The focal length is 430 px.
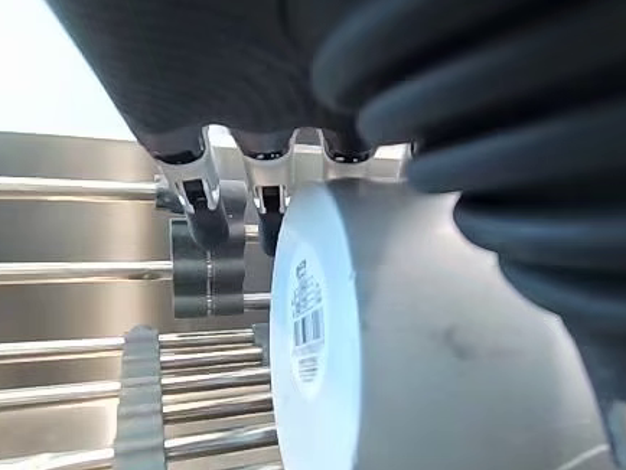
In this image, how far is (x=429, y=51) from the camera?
5.3cm

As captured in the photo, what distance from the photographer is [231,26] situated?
64 mm

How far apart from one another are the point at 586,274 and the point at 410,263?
3.0cm

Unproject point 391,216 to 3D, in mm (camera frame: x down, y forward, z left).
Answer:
(-3, 83, -15)

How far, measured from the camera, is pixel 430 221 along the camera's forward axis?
0.081m

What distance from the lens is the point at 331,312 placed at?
86 mm

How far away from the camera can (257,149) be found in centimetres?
12.7

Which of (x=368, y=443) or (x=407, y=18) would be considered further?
(x=368, y=443)

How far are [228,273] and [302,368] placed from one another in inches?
3.16

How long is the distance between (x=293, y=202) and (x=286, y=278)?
2.0 centimetres

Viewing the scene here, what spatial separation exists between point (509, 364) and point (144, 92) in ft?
0.267

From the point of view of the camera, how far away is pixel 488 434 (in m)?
0.077

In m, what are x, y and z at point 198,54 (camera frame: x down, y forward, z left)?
(-0.028, 0.070, 0.018)

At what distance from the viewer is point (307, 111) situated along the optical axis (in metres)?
0.085

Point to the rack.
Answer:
(26, 394)

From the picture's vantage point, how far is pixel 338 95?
69mm

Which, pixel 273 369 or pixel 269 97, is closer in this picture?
pixel 269 97

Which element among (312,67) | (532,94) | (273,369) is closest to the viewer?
(532,94)
